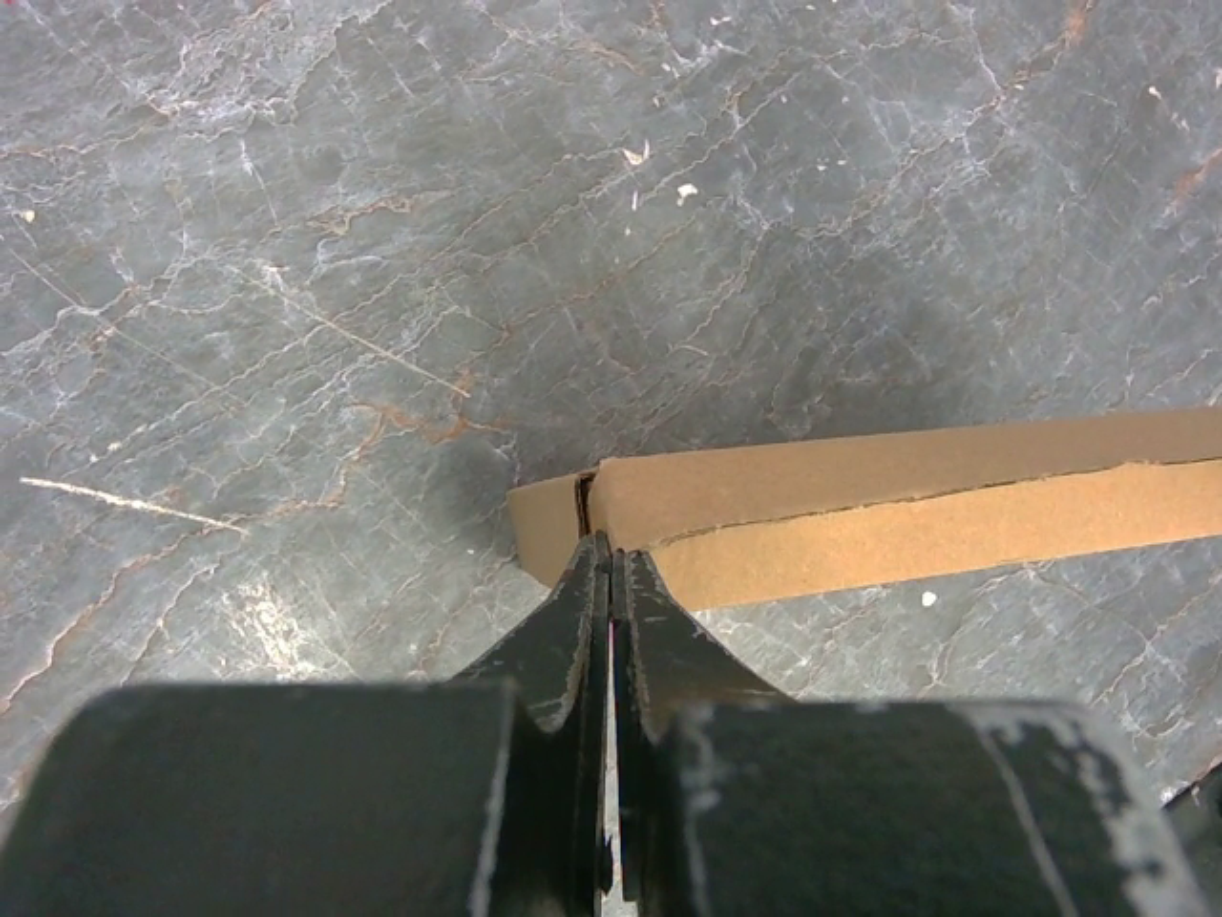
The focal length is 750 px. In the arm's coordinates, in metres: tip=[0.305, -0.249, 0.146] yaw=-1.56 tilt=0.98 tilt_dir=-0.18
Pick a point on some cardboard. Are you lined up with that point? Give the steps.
Cardboard: at (753, 524)
Going straight down, the gripper lands at: (526, 544)
Error right in the image ≈ 0.025 m
Error up in the image ≈ 0.007 m
Image right, in the arm's axes = (cos(yaw), sin(yaw)) = (cos(-1.56), sin(-1.56)) = (0.011, -1.000)
Image up, in the arm's axes = (-sin(yaw), cos(yaw)) = (1.000, 0.011)
Move = error right × image right + error up × image up = 0.025 × (0.011, -1.000) + 0.007 × (1.000, 0.011) = (0.007, -0.025) m
New position = tip + move = (0.305, -0.249) + (0.007, -0.025) = (0.312, -0.274) m
Distance to move = √(0.007² + (-0.025)²) = 0.026 m
Lined up (within 0.02 m)? 0.026 ≥ 0.02, so no
